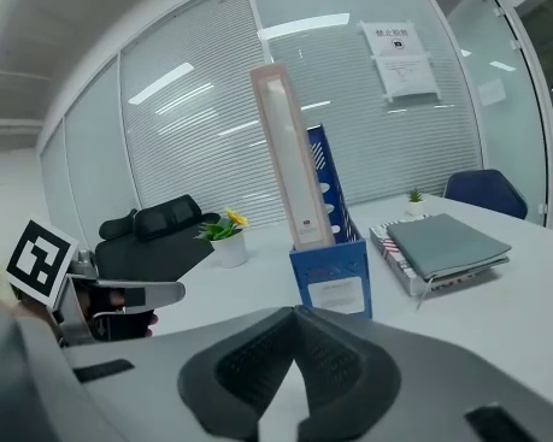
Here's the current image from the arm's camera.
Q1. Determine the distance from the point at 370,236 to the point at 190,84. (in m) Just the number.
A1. 1.169

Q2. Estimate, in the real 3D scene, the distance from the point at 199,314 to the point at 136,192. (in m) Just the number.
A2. 1.128

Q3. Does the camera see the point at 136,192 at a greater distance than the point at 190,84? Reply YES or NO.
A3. YES

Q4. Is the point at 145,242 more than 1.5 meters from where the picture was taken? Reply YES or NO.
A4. NO

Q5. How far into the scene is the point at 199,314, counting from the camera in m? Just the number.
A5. 0.343

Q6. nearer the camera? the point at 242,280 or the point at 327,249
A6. point at 327,249

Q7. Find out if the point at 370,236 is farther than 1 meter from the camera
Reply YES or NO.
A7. NO

